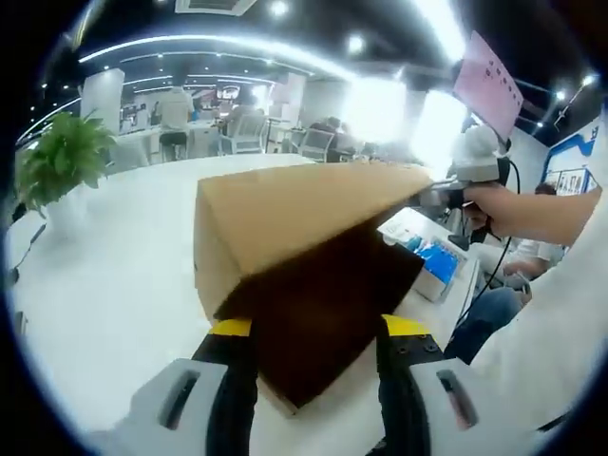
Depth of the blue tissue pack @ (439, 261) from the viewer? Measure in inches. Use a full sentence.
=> From the viewpoint of this photo, the blue tissue pack @ (439, 261) is 14.2 in away.
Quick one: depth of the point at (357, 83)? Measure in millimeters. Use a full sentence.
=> From where the picture was taken, the point at (357, 83) is about 3735 mm away.
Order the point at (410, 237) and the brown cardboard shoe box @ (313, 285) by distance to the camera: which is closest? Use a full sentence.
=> Of the point at (410, 237) and the brown cardboard shoe box @ (313, 285), the camera is closer to the brown cardboard shoe box @ (313, 285).
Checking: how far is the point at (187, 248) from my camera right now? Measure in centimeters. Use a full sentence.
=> The point at (187, 248) sits 33.6 cm from the camera.
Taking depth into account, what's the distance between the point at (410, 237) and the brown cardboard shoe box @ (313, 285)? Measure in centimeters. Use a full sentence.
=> The estimated distance from the brown cardboard shoe box @ (313, 285) to the point at (410, 237) is 25.2 cm.
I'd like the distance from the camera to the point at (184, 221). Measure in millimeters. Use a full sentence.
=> The camera sees the point at (184, 221) at a depth of 405 mm.
